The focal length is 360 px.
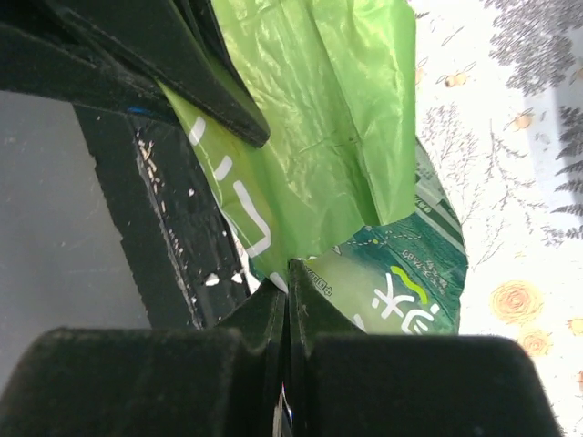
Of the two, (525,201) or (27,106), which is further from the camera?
(27,106)

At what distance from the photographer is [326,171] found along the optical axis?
0.465 feet

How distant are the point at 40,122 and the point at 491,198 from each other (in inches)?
17.69

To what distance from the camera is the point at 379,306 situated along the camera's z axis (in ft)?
0.52

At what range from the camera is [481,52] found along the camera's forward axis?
11.14 inches

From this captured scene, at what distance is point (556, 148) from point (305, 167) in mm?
256

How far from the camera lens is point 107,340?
0.113ft

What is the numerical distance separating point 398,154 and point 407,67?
0.03 metres

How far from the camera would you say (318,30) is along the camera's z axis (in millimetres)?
124

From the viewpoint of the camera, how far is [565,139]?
0.28 m

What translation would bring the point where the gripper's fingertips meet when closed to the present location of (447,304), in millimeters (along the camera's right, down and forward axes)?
(76, 20, 20)

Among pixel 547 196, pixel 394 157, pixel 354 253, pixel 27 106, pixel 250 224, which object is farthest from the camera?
pixel 27 106

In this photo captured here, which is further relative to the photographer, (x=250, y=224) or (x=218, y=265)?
(x=218, y=265)

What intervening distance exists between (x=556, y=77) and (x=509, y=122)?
45mm

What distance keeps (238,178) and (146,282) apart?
32.2 cm

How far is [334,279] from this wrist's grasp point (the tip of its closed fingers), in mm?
22

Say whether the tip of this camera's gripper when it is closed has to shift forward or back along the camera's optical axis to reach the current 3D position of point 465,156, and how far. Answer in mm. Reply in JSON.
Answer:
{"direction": "forward", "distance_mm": 149}

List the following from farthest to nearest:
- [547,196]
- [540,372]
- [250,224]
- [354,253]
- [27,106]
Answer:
[27,106] > [540,372] > [547,196] > [354,253] > [250,224]

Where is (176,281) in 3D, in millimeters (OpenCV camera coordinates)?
(-121, 62, 374)

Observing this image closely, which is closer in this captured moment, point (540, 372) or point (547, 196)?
point (547, 196)

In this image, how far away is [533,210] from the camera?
11.63 inches

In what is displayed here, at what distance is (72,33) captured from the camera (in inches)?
2.74

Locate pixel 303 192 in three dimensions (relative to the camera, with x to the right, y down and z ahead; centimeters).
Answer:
(0.5, -1.2, 13.9)

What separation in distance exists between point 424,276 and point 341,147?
0.246 ft

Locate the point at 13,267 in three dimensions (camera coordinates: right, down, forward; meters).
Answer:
(-0.328, 0.053, 0.416)

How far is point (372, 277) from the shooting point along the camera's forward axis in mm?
161

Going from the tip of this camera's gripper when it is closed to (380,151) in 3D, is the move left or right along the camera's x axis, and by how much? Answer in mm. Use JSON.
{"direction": "right", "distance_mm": 35}
